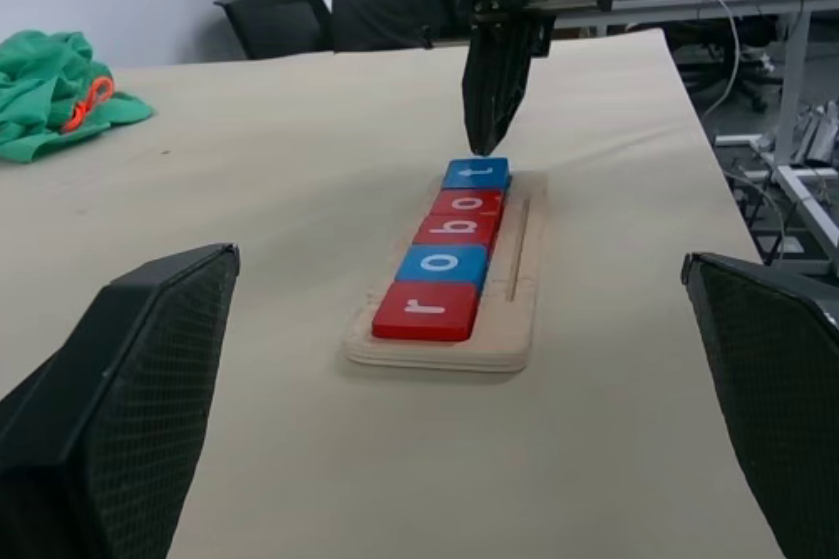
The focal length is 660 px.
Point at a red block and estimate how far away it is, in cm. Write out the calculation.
Location: (419, 310)
Edge pixels: (380, 309), (475, 313)
Size in pixels = √((475 − 380)² + (313 − 309)²) = 95 px
Physical size ≈ 3.2 cm
Depth = focal length × physical size / size in pixels = 660 × 3.2 / 95 = 22.2 cm
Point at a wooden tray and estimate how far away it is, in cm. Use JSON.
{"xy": [498, 347], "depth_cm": 20.2}
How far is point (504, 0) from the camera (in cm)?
31.7
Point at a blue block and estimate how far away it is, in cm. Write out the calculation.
Location: (431, 263)
Edge pixels: (404, 259), (486, 268)
Size in pixels = √((486 − 404)² + (268 − 259)²) = 82 px
Physical size ≈ 3.3 cm
Depth = focal length × physical size / size in pixels = 660 × 3.3 / 82 = 26.6 cm
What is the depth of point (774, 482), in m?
0.08
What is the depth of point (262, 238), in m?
0.32
